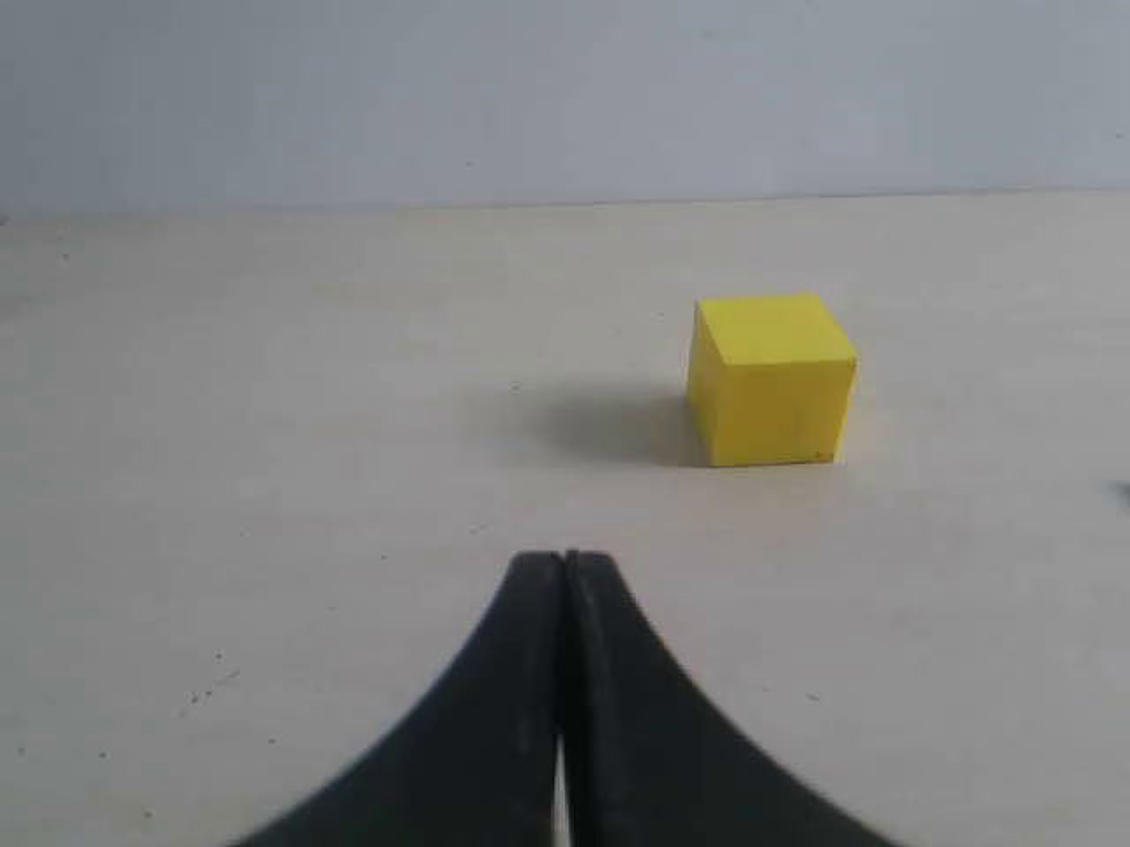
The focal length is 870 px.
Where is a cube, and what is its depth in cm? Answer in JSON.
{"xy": [770, 376], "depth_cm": 38.1}
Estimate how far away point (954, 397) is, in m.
0.453
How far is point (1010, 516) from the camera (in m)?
0.380
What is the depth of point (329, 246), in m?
0.612
